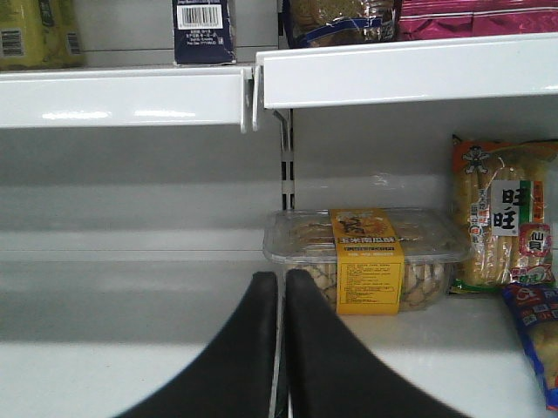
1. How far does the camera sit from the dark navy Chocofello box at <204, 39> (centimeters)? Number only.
31.6
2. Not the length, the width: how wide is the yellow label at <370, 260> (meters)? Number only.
0.074
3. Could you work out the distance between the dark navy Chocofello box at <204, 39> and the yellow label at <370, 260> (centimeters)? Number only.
30.3
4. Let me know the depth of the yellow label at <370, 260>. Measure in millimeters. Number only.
491
